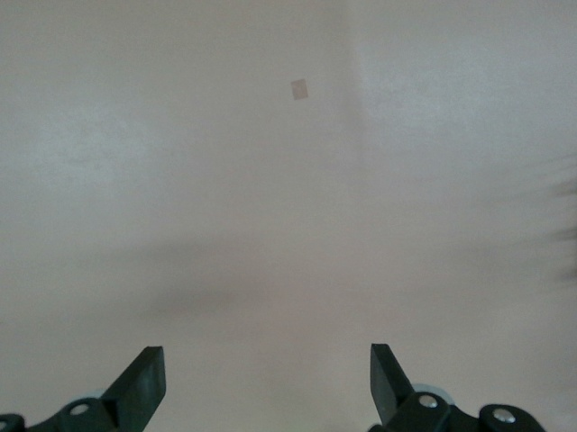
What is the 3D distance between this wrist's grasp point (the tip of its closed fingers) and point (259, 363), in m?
0.513

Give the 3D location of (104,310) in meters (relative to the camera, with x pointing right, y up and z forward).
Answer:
(-0.337, -0.164, 0.625)

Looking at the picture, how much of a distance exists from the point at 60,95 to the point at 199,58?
238mm

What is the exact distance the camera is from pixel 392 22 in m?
0.542

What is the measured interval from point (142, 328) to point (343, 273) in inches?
14.72

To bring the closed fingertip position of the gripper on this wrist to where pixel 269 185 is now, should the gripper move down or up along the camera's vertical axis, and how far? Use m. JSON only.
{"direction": "up", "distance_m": 0.119}

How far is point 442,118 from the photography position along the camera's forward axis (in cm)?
56.3

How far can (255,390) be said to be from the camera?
2.111 ft

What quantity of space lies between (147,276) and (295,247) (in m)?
0.266

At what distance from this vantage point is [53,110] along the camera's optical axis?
0.571m

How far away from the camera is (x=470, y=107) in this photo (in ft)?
1.836

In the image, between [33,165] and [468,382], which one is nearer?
[33,165]

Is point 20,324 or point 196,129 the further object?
point 20,324

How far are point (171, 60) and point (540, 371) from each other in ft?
2.742

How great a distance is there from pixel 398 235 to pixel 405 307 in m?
0.131

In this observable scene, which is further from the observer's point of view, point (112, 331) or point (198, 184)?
point (112, 331)

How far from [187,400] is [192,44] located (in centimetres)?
62.8

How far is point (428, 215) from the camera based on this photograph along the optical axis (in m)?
0.588

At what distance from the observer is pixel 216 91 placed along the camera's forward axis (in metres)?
0.563

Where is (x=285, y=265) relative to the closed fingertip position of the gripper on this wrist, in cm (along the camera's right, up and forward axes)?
(0.0, -1.6, 44.1)

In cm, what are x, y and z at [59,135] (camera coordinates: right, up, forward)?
(-38.6, 14.1, 57.8)

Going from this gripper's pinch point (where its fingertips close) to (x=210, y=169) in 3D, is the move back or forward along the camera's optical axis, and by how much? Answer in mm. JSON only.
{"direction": "forward", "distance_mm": 418}

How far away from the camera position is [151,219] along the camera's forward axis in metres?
0.597

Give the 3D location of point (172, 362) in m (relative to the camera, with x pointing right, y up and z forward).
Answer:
(-0.218, -0.262, 0.638)

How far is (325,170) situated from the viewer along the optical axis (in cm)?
57.9
